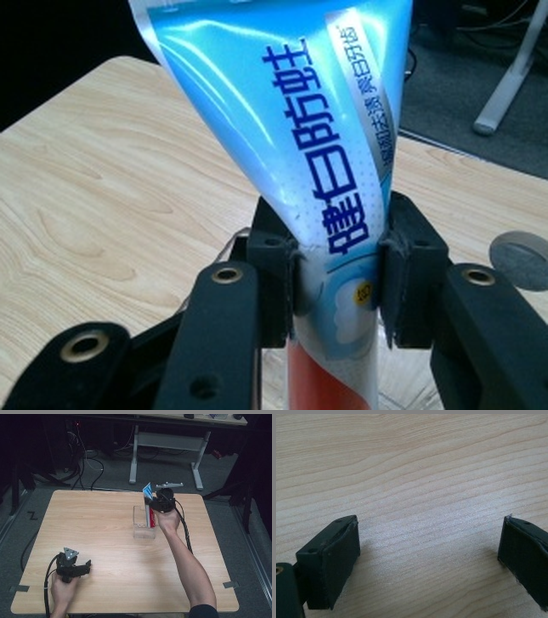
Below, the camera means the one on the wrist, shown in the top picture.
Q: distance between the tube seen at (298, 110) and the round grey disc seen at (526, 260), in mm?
It comes to 268 millimeters.

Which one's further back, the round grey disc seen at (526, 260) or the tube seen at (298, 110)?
The round grey disc lies farther out.

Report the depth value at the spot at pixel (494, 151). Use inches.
It's 44.2 inches away.

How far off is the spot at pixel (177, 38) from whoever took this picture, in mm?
About 78 millimeters.

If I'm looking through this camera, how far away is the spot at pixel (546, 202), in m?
Its depth is about 0.282 meters.

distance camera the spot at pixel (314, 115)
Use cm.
Maybe 8.0 centimeters.

